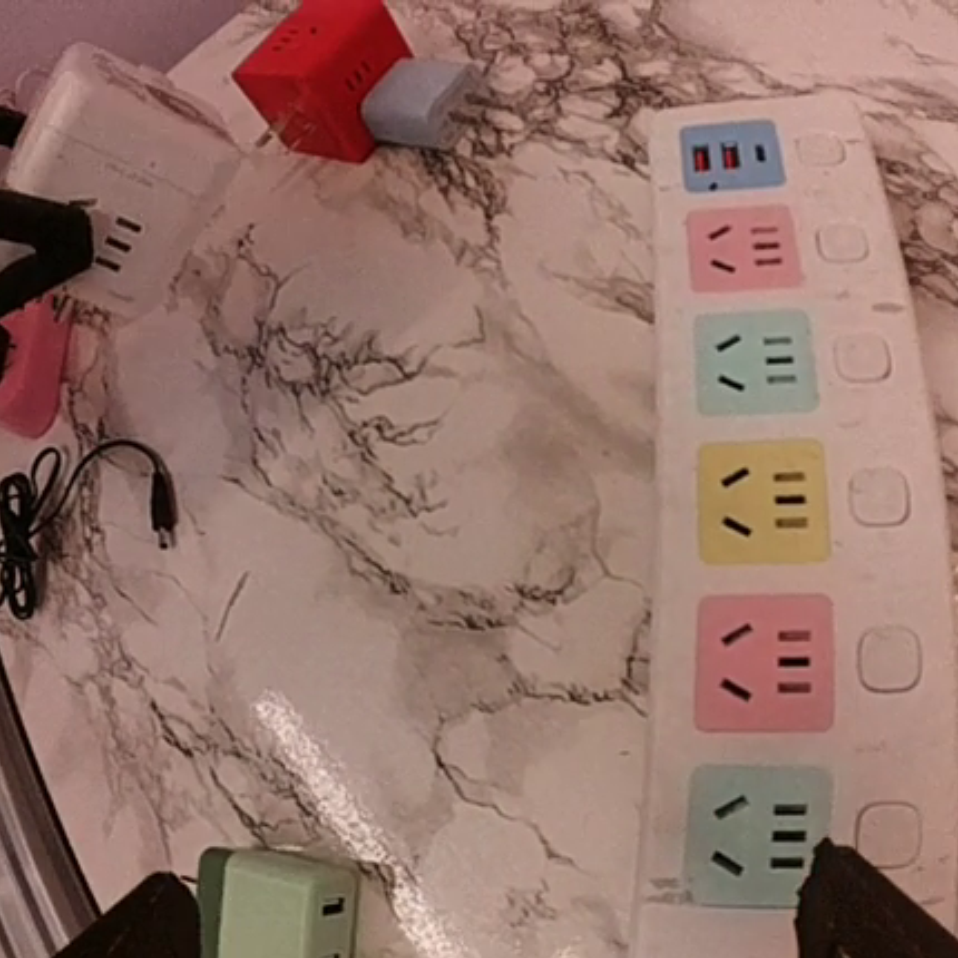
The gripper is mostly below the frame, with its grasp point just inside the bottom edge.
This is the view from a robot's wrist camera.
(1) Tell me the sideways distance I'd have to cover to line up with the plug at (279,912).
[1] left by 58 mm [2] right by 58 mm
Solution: 1
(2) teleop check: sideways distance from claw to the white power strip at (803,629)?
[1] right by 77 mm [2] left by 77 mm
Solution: 1
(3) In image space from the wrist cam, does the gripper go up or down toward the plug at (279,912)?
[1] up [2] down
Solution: 2
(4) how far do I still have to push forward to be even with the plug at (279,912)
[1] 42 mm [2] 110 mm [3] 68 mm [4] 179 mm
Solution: 3
